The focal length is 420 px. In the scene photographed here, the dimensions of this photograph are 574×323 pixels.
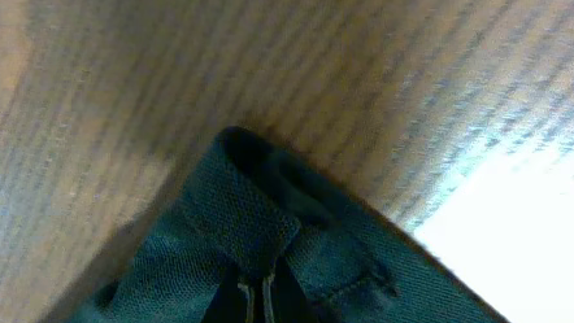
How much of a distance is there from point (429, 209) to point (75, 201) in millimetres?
99

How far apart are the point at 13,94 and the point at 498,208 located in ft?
0.43

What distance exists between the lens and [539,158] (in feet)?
0.30

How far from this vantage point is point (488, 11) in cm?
8.5

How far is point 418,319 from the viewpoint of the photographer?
109 millimetres

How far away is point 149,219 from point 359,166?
0.200 ft

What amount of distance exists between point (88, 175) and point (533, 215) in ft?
0.37

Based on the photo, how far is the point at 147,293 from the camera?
114 mm

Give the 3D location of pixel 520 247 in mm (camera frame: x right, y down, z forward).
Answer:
(53, 19, 101)

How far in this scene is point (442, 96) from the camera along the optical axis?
93mm

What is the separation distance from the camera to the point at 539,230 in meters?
0.10

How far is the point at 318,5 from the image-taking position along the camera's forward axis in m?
0.09

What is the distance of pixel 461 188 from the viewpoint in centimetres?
9.9

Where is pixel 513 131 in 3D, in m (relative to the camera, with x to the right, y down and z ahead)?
(0.048, -0.006, 0.092)

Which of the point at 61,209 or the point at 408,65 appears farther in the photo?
the point at 61,209

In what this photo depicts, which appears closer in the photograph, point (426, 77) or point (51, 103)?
point (426, 77)

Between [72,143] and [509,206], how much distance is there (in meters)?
0.11

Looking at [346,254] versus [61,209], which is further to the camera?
[61,209]

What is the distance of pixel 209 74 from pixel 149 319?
0.07m

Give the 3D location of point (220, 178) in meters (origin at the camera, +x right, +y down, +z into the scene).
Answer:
(-0.016, 0.004, 0.098)

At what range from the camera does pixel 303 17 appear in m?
0.09
